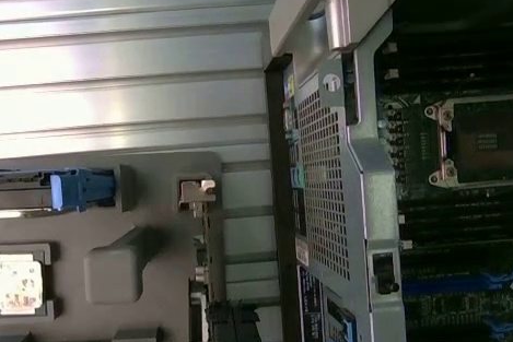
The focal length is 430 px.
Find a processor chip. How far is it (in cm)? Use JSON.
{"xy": [15, 282], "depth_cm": 35.3}
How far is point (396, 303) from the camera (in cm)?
20.6
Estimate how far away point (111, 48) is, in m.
0.368
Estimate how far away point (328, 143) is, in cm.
24.9
